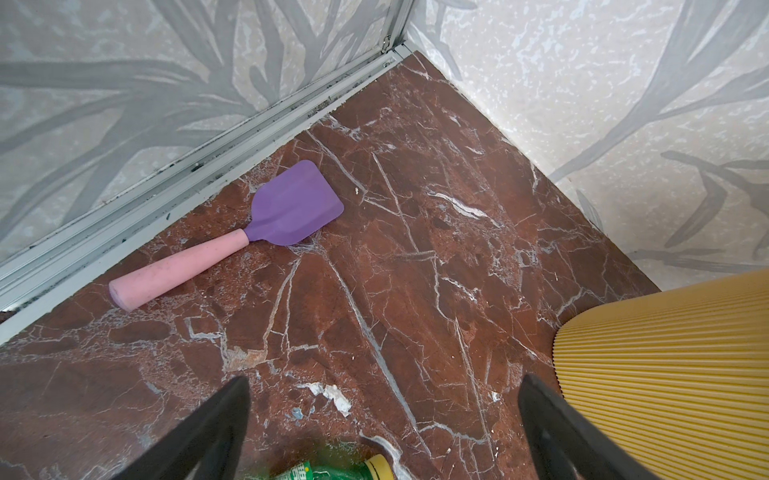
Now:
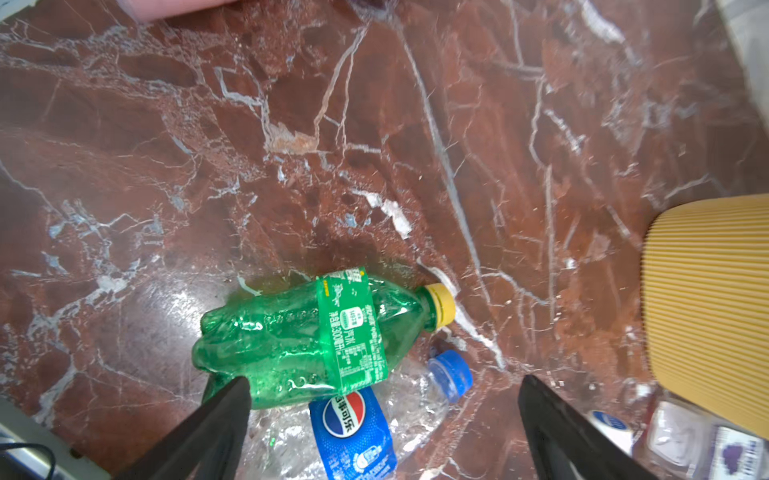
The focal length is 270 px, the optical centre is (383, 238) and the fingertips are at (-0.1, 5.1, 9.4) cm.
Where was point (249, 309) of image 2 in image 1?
out of view
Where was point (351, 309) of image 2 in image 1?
out of view
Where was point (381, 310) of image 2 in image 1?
out of view
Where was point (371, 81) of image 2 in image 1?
[306, 294]
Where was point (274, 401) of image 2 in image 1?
out of view
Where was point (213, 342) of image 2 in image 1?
out of view
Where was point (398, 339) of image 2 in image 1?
out of view
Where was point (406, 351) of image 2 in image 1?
out of view
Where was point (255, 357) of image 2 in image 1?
out of view
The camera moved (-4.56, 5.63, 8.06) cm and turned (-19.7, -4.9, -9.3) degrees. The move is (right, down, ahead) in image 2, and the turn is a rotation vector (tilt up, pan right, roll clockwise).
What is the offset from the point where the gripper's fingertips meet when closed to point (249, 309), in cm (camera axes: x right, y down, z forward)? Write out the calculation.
Same point in image 1: out of view, so can't triangulate
Depth by eye ~ 15.1 cm
Right of the camera ~ -7.5 cm
Down from the camera ~ 3.7 cm
From the fingertips = (right, down, depth) - fingertips = (-7.5, 3.7, 15.1) - (-0.1, 5.1, 9.4) = (-7.4, -1.4, 5.7) cm
If I closed now, would that point be between the fingertips? no
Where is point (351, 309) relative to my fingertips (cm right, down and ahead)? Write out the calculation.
Same point in image 1: out of view, so can't triangulate
Depth by eye ~ 16.8 cm
Right of the camera ~ -2.0 cm
Down from the camera ~ 4.1 cm
From the fingertips = (right, down, depth) - fingertips = (-2.0, 4.1, 16.8) - (-0.1, 5.1, 9.4) = (-1.9, -1.0, 7.4) cm
If I closed now, would that point be between the fingertips? no
